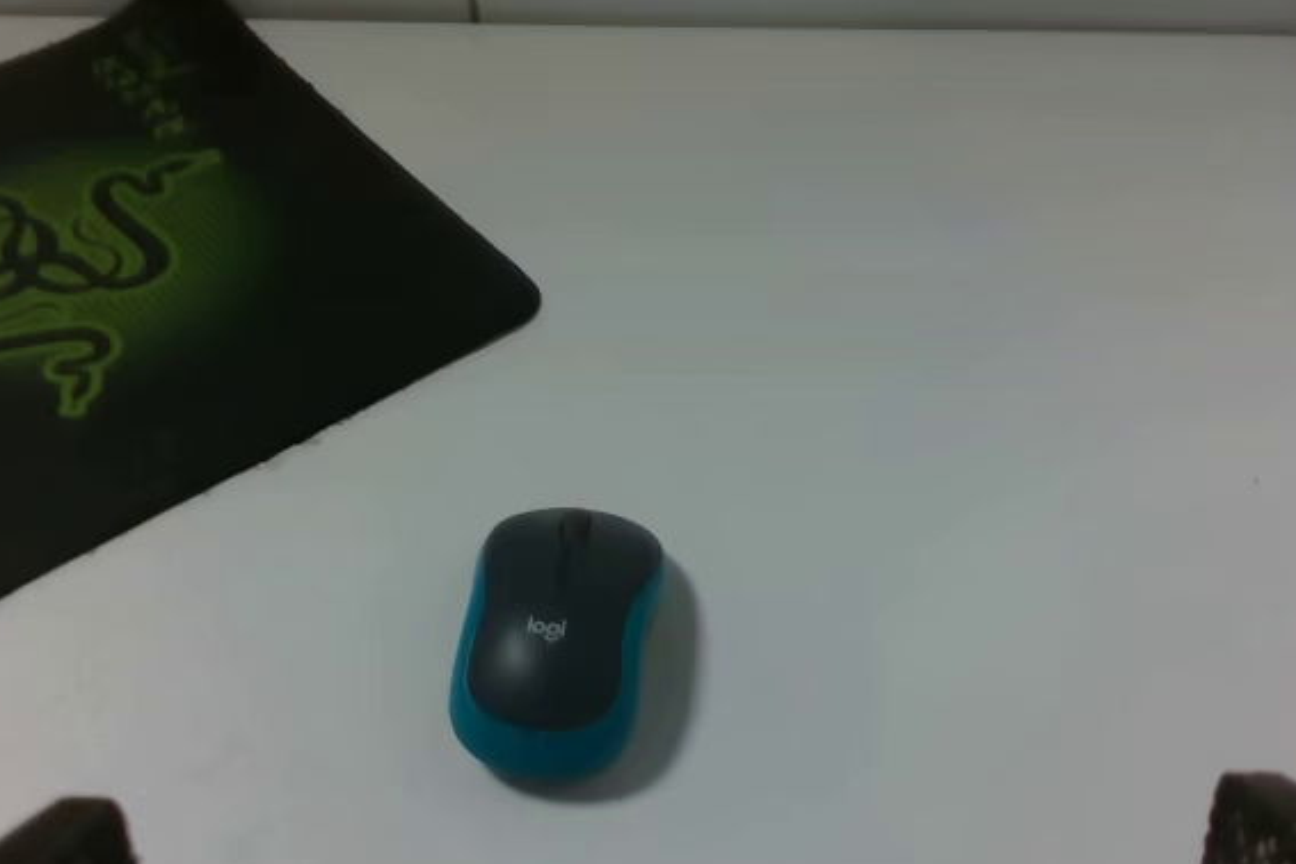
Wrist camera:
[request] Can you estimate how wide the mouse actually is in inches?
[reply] Approximately 2.0 inches
